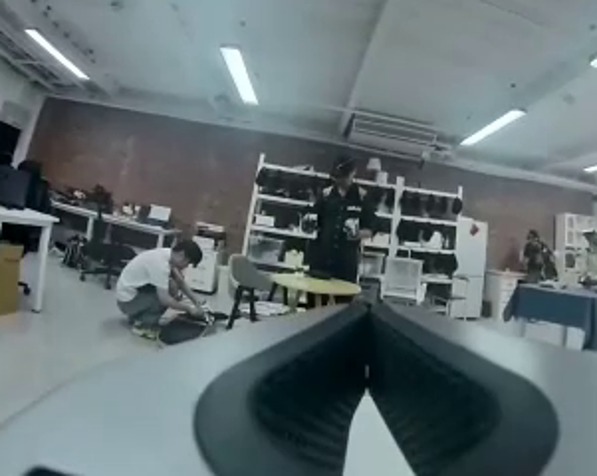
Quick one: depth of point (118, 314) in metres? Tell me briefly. Point (118, 314) sits about 2.75 m away.
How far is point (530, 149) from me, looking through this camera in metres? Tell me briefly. 3.89 m from the camera.
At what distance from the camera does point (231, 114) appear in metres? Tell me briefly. Point (231, 114) sits about 4.45 m away.
